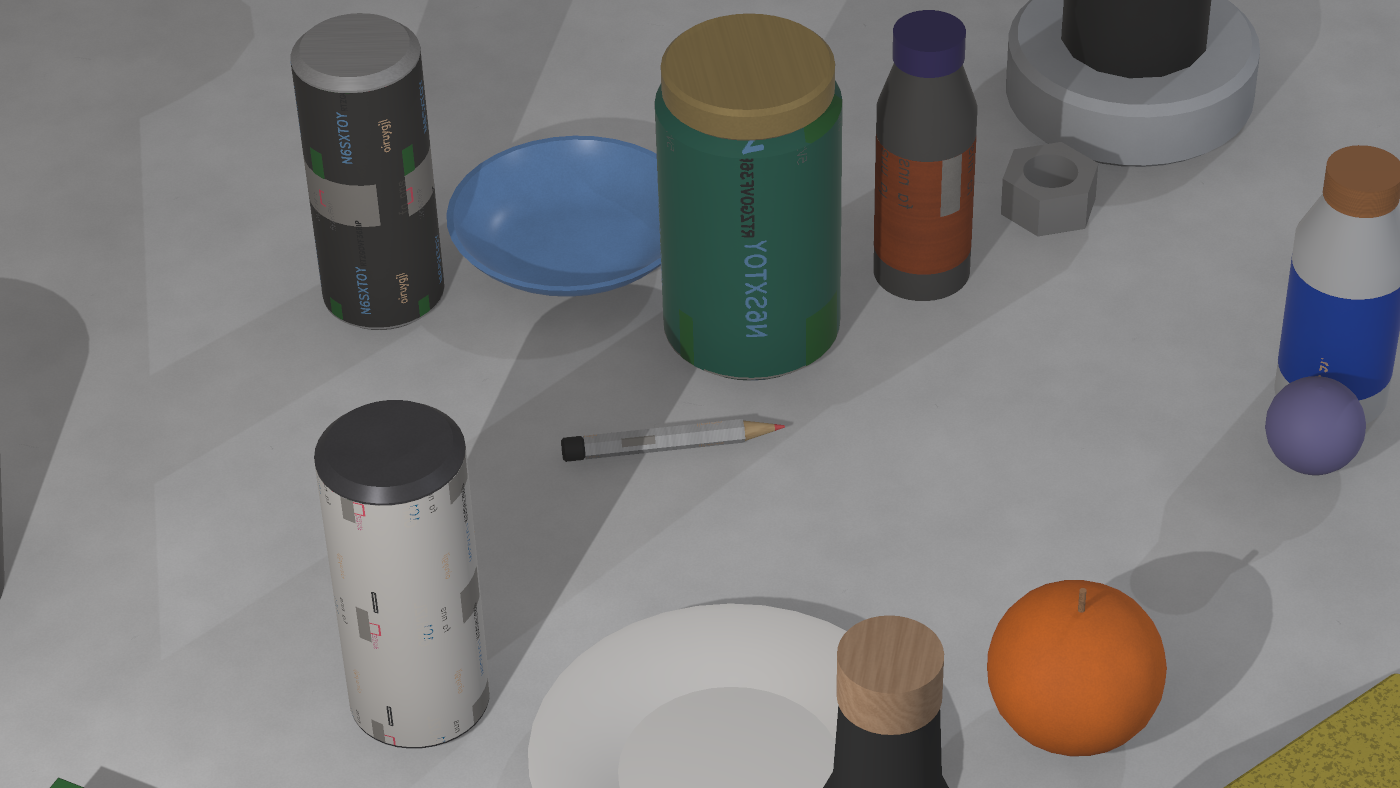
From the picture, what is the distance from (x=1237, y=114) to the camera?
1.401 meters

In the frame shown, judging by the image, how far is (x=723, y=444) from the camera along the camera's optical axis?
1.266 meters

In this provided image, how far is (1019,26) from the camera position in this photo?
1424 millimetres

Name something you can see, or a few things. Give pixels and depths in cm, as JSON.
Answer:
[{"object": "bottle", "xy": [925, 161], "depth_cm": 128.2}, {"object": "ball", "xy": [1315, 425], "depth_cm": 121.9}]

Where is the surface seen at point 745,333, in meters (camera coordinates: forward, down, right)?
(1.271, -0.025, 0.019)

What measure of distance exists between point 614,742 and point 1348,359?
34.2cm

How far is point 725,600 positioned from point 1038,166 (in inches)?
11.49

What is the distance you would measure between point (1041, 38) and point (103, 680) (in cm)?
53.0

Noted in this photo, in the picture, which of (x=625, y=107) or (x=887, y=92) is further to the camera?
(x=625, y=107)

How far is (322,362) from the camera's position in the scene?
131.2 centimetres

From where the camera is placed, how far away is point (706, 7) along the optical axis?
150.2 cm

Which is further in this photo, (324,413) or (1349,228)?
(324,413)

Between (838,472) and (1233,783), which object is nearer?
(1233,783)

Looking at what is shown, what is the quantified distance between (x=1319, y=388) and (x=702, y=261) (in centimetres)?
25.3

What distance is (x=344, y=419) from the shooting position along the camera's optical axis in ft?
3.556

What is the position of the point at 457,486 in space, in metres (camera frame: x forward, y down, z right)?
(1.073, 0.032, -0.085)

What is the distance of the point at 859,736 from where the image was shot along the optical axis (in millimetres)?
867

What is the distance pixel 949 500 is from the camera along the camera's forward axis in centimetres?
124.0
